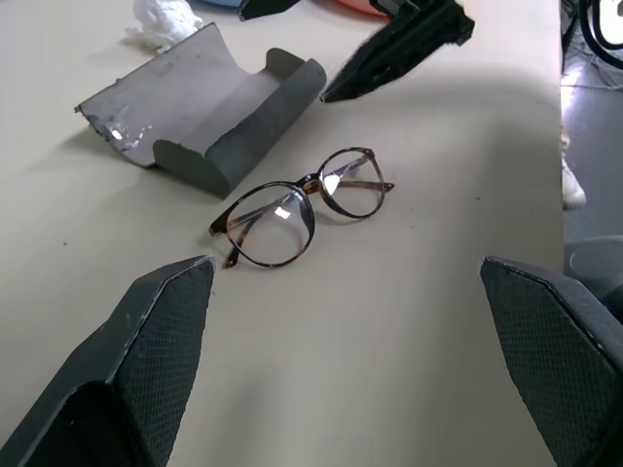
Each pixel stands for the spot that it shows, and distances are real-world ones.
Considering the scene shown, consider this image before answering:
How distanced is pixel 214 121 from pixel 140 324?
0.873 ft

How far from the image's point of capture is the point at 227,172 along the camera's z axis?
242 mm

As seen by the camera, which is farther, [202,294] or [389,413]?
[389,413]

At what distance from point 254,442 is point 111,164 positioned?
0.675ft

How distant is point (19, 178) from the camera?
0.810 ft

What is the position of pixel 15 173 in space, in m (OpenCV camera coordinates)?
(-0.194, -0.041, 0.249)

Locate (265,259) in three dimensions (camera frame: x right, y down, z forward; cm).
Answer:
(-2.6, 1.4, 22.1)

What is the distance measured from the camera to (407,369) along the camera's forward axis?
0.184 metres

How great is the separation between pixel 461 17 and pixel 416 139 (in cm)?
12.4

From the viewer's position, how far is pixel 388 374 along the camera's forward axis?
0.182m

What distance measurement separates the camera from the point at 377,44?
7.43 inches

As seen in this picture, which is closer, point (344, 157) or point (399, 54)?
point (399, 54)

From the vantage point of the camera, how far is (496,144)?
31.8cm

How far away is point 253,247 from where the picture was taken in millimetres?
227

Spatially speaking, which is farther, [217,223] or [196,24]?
[196,24]

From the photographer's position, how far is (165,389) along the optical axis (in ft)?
0.230

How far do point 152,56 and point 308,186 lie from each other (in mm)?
231
